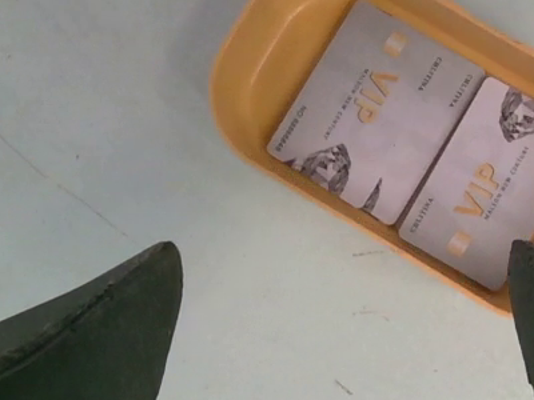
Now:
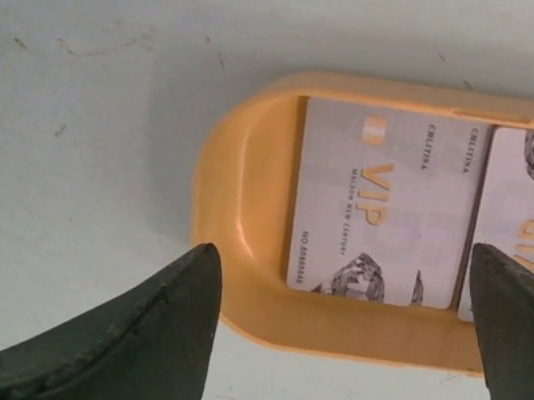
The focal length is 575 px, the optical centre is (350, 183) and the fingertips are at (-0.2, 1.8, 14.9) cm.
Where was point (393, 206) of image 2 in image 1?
[383, 112]
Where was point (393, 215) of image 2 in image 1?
[380, 119]
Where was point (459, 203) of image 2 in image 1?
[437, 130]
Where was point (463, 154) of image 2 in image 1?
[455, 90]
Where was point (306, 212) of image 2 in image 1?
[312, 91]
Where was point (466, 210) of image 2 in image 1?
[440, 138]
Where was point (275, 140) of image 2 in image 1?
[316, 25]
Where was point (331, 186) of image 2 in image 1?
[342, 76]
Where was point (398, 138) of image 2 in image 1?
[410, 57]
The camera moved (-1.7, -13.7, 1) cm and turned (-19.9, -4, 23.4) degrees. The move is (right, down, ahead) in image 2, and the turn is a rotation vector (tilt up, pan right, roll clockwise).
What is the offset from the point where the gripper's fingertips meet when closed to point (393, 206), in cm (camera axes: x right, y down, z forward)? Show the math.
Match in image 1: (383, 112)
Lens distortion: small
With the camera's turn undone = (383, 112) rotated by (19.9, 4, -23.4) degrees = (350, -122)
Parallax in y = -122 - 206 = -328 px
Pixels from centre = -122 - 183 = -305 px
Depth = (focal length * move down - pixels from centre * move ahead) / parallax = (575 * (-13.7) - (-305) * 1) / (-328) = (-7877.5 - (-305)) / (-328) = -7572.5 / (-328) = 23.1 cm
Right of the camera = (x - centre x) * depth / focal length = (393 - 350) * 23.1 / 575 = 1.7 cm
Down from the camera = (y - centre y) * depth / focal length = (206 - 183) * 23.1 / 575 = 0.9 cm
From the fingertips = (right, down, depth) - fingertips = (1.7, 0.9, 23.1) - (-0.2, 1.8, 14.9) = (1.9, -0.9, 8.2) cm
Is that point where the fingertips would close? no
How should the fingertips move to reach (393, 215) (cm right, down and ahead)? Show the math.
Match in image 1: (380, 119)
Lens distortion: small
With the camera's turn undone = (380, 119) rotated by (19.9, 4, -23.4) degrees = (350, -112)
Parallax in y = -112 - 215 = -327 px
Pixels from centre = -112 - 183 = -295 px
Depth = (focal length * move down - pixels from centre * move ahead) / parallax = (575 * (-13.7) - (-295) * 1) / (-327) = (-7877.5 - (-295)) / (-327) = -7582.5 / (-327) = 23.2 cm
Right of the camera = (x - centre x) * depth / focal length = (393 - 350) * 23.2 / 575 = 1.7 cm
Down from the camera = (y - centre y) * depth / focal length = (215 - 183) * 23.2 / 575 = 1.3 cm
From the fingertips = (right, down, depth) - fingertips = (1.7, 1.3, 23.2) - (-0.2, 1.8, 14.9) = (1.9, -0.5, 8.3) cm
Is that point where the fingertips would close? no
